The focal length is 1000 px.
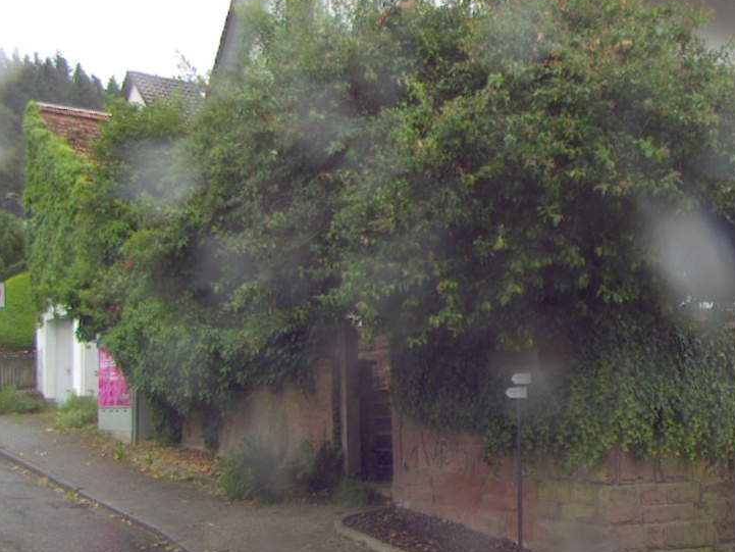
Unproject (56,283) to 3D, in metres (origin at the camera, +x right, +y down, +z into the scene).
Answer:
(-5.70, 0.13, 18.48)

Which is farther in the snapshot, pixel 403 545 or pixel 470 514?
pixel 470 514

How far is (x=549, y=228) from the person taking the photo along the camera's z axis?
785 cm

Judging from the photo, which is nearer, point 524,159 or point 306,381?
point 524,159

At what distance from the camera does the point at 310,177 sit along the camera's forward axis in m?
8.36

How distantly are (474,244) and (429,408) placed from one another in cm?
271

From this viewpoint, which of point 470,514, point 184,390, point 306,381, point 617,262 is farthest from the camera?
point 184,390

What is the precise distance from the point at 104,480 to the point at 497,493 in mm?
5395

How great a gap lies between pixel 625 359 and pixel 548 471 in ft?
3.78

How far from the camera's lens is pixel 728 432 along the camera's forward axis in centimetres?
884

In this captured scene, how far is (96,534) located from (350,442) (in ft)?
11.0

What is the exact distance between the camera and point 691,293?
8.82 m

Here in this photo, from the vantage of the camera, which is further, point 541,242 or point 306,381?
point 306,381

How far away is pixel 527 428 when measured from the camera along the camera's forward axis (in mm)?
8524

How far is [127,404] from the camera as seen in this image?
1649 centimetres

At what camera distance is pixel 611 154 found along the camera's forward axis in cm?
728

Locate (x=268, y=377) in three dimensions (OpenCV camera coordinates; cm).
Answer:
(-125, 123, 1265)

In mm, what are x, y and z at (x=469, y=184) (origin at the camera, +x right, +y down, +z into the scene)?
(767, -659, 7703)

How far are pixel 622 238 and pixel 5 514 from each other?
1948 centimetres

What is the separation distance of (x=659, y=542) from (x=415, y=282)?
3.03 metres

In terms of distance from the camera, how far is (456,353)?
30.7ft

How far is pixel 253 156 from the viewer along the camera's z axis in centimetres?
871

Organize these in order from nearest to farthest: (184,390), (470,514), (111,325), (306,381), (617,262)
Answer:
(617,262), (470,514), (306,381), (184,390), (111,325)
